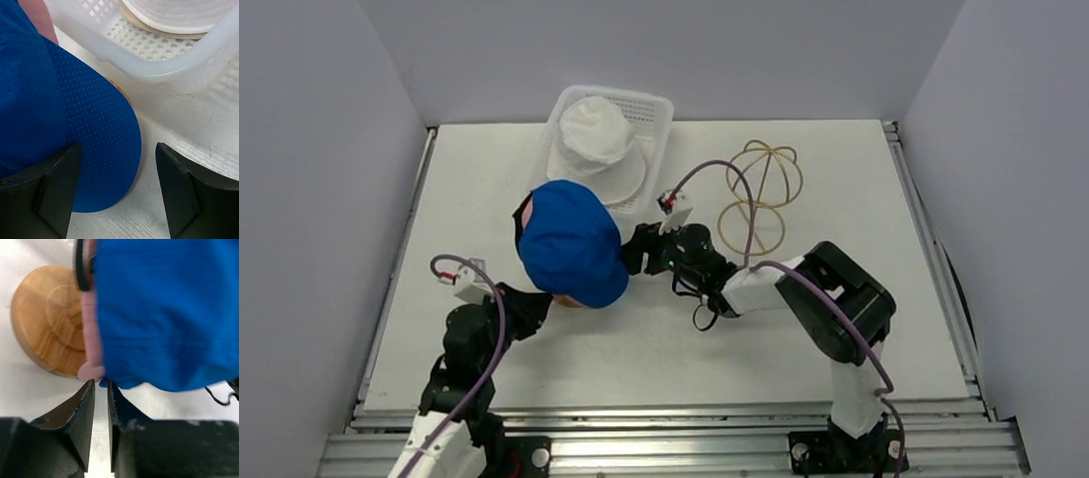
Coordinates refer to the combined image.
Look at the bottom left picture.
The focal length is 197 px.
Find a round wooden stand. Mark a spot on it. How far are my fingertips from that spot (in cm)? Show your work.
Where the fingertips would meet: at (101, 383), depth ≈ 14.9 cm
Round wooden stand: at (47, 326), depth ≈ 21.9 cm
Ahead = object depth − fingertip depth = 21.9 − 14.9 = 7.0 cm
Right of the fingertips ≈ -6.3 cm
Down from the fingertips ≈ -5.5 cm
Total distance = √(ahead² + right² + down²) = √(7.0² + (-6.3)² + (-5.5)²) = 10.9 cm
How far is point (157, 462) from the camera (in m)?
0.029
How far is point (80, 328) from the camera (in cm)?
24.4
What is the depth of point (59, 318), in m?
0.227
